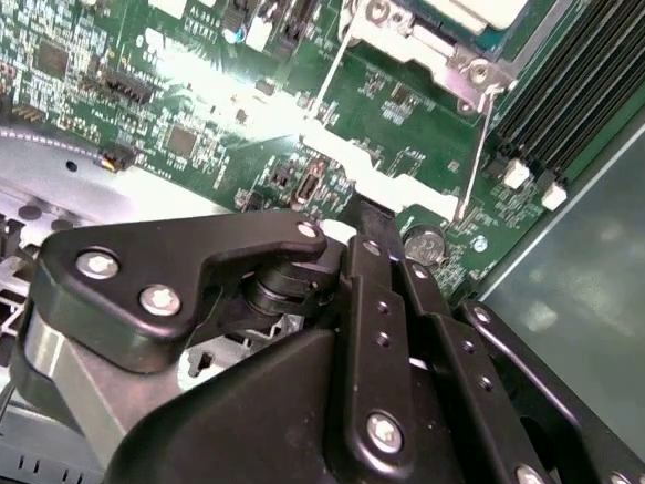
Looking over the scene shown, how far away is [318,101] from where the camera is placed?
183 mm

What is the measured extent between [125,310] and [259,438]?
0.091 feet

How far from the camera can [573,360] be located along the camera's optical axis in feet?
0.666

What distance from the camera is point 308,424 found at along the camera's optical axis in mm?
66

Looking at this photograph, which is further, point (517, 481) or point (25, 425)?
point (25, 425)

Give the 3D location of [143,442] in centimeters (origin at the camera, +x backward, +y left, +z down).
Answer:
(-5.4, 2.2, 2.5)

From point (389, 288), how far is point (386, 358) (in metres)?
0.033

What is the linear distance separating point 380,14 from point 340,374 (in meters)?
0.137

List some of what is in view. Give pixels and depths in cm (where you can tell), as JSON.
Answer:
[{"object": "thin wire lever", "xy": [480, 147]}, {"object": "cpu cover", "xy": [417, 43], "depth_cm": 16.3}]

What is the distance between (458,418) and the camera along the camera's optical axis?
0.078 m

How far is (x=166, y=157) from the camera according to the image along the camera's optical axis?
0.201 metres

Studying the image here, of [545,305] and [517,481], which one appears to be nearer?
[517,481]

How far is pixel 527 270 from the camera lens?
203mm

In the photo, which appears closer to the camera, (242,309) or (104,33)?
(242,309)

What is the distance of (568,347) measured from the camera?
0.642 ft

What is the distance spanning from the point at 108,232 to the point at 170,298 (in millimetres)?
19

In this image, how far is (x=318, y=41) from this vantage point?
0.171 meters

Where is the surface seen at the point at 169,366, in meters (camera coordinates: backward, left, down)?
(-0.073, 0.025, 0.021)
